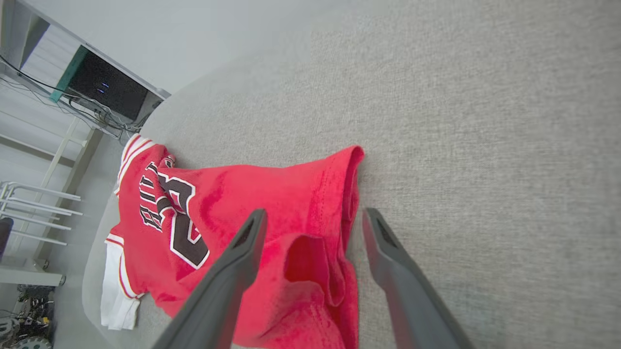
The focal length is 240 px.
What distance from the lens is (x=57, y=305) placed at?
1689 mm

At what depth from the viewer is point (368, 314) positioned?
0.422ft

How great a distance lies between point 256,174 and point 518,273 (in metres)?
0.157

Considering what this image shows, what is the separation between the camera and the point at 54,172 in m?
1.885

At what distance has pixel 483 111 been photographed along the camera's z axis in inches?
5.42

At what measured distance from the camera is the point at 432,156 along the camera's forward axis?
142 mm

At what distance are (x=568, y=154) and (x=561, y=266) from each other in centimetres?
5.3

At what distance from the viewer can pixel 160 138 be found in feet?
1.422

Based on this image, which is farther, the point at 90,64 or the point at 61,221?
the point at 61,221

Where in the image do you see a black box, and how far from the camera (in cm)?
(106, 89), 146.5 cm

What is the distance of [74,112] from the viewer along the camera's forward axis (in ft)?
4.720

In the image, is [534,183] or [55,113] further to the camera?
[55,113]

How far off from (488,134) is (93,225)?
7.468 ft

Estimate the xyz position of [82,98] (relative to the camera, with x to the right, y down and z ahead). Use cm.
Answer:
(-135.7, -46.2, 138.6)

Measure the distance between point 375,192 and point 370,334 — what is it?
0.260 feet

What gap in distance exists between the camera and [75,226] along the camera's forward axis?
1876 millimetres

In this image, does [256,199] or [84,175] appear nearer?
[256,199]

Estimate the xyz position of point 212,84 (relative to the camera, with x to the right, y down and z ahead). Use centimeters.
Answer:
(-16.5, -15.7, 41.1)
